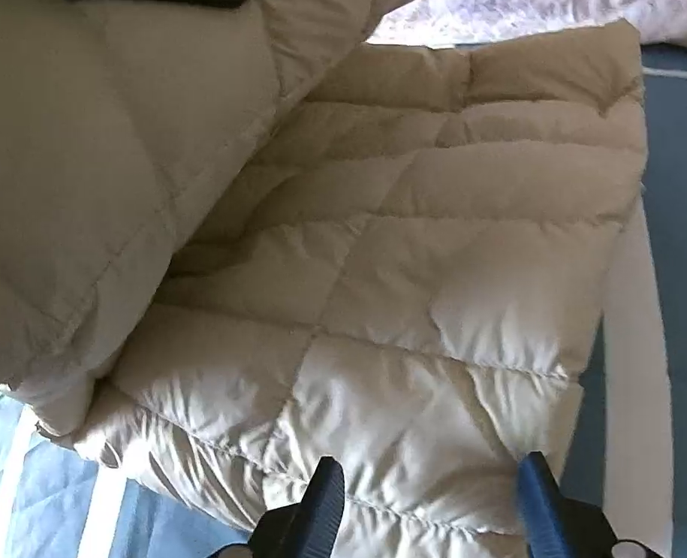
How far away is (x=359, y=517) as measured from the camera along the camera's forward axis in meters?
0.131

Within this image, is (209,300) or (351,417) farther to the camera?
(209,300)

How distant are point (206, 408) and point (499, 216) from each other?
4.99 inches

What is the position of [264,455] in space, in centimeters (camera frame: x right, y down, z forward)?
(-2.8, 5.8, 14.8)

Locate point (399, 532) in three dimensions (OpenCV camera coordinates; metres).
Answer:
(0.014, 0.074, 0.124)

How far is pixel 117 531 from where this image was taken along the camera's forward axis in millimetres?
208

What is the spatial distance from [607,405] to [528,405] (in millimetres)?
77

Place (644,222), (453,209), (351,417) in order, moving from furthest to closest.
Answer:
(644,222) > (453,209) > (351,417)

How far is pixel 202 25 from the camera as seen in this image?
0.115 m

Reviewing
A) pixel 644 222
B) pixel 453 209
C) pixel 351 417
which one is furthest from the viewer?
pixel 644 222

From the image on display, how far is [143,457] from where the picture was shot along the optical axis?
0.178m

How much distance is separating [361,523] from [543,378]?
0.234 feet

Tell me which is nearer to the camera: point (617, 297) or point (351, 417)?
point (351, 417)

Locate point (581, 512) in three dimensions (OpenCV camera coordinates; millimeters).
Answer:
(47, 46, 77)

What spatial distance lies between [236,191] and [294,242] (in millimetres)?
65

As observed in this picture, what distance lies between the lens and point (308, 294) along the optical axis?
0.174m

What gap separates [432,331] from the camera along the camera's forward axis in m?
0.142

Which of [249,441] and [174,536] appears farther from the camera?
[174,536]

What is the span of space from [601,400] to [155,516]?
22.2 cm

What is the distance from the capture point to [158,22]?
0.104 meters

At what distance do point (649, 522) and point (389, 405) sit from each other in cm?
11.0

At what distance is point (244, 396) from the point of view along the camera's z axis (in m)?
0.158

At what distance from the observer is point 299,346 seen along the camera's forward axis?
16.0cm
